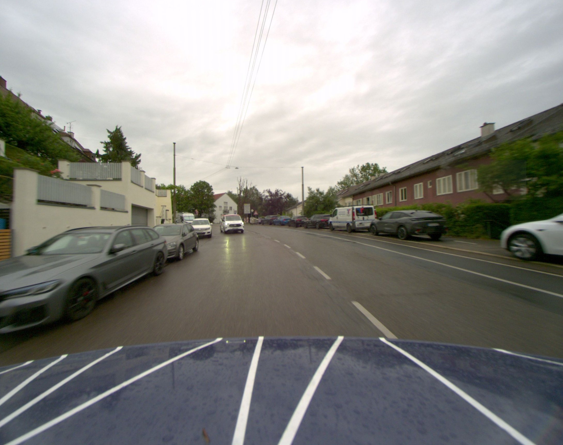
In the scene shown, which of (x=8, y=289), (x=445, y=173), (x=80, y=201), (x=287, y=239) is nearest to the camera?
(x=8, y=289)

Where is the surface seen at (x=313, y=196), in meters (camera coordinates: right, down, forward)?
(4.32, -3.60, 33.75)

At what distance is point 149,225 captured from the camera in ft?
53.7

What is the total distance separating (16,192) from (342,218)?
57.9ft

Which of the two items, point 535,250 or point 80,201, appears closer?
point 535,250

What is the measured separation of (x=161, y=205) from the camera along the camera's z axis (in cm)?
2424

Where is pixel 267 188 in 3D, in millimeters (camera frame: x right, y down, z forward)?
(-4643, -10464, 71666)

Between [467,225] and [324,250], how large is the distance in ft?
26.0

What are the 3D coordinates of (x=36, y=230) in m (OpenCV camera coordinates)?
(-7.58, 0.26, 6.63)

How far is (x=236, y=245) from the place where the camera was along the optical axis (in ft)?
45.7

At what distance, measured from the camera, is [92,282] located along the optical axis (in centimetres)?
386

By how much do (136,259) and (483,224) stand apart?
1461 cm

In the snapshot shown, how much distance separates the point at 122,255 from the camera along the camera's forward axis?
484 cm

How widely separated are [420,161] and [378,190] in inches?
214

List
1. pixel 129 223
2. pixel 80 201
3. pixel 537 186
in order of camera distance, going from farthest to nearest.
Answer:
pixel 129 223
pixel 537 186
pixel 80 201

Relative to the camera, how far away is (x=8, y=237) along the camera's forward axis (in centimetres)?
600

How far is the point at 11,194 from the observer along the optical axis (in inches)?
272

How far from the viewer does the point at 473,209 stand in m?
12.3

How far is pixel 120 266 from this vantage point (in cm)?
472

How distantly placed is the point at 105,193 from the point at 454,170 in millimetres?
24095

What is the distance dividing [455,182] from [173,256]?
71.0ft

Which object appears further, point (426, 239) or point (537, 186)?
point (426, 239)

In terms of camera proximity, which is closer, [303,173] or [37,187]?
[37,187]
